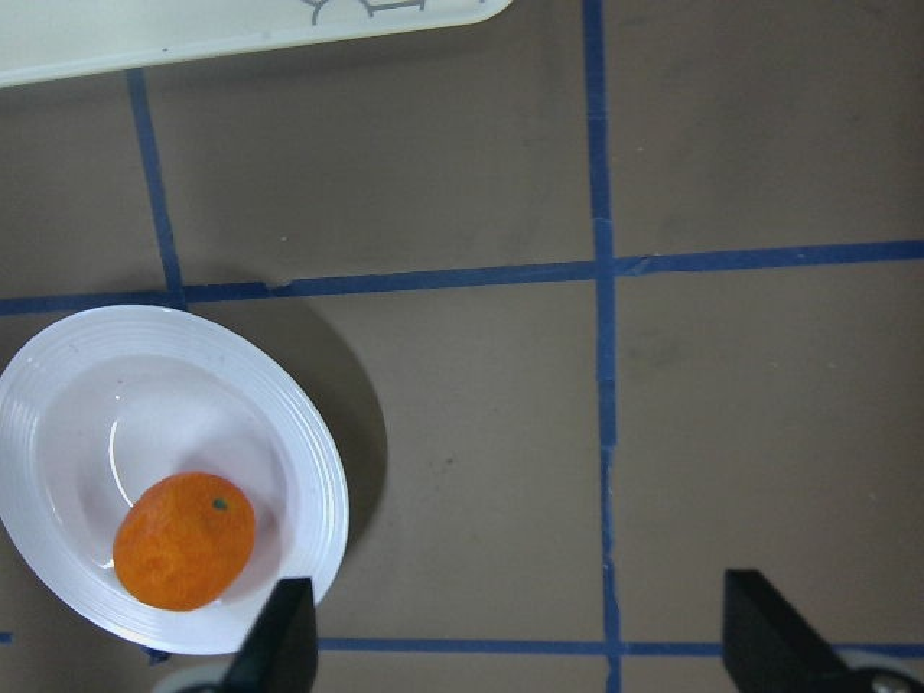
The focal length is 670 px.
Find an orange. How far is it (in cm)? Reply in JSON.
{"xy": [184, 540], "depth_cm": 36.5}
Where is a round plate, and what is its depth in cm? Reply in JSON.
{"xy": [123, 397], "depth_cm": 39.8}
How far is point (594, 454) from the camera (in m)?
0.385
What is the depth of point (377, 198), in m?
0.360
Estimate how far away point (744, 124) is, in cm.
32.9
